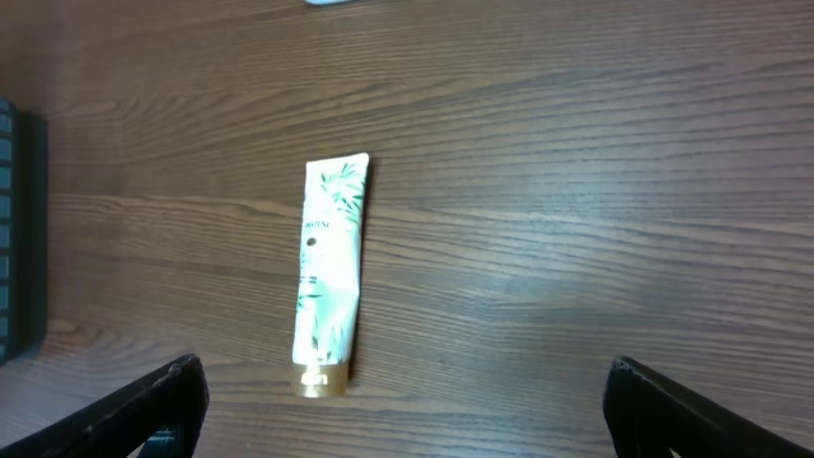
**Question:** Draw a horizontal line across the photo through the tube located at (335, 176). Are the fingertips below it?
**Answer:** Yes

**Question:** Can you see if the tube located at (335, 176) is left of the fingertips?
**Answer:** Yes

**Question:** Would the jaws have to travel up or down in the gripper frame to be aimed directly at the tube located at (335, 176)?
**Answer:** Down

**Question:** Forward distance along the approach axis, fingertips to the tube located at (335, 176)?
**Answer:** About 0.291 metres

